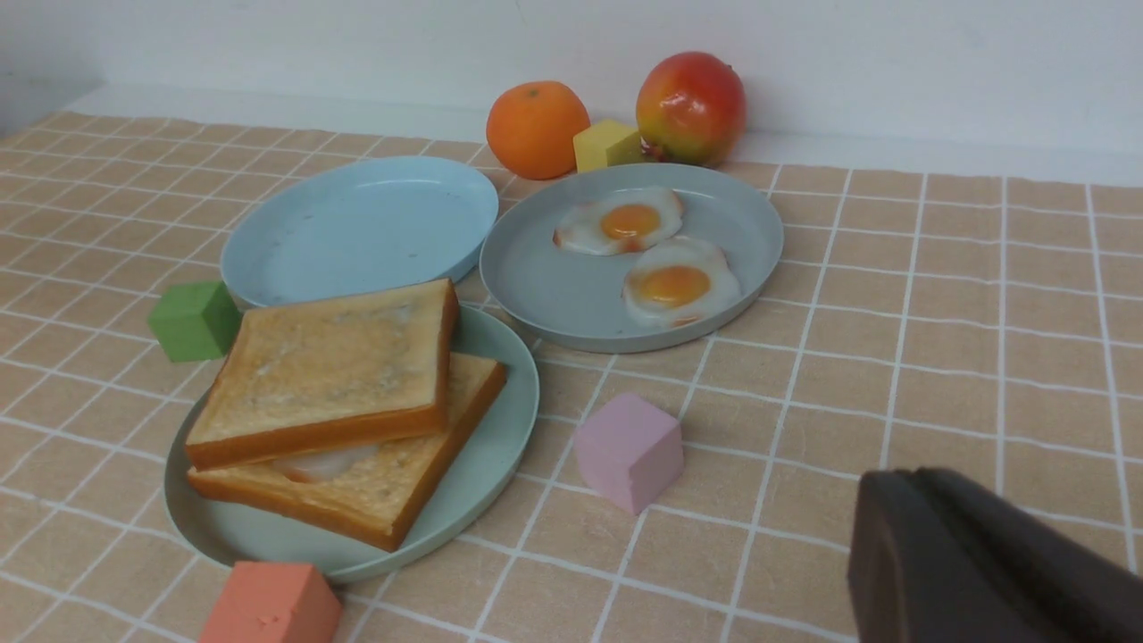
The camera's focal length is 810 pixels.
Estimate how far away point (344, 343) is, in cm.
40.7
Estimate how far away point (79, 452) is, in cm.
44.0
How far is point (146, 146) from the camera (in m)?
0.737
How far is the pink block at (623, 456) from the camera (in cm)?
37.8
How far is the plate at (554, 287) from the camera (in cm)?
48.7
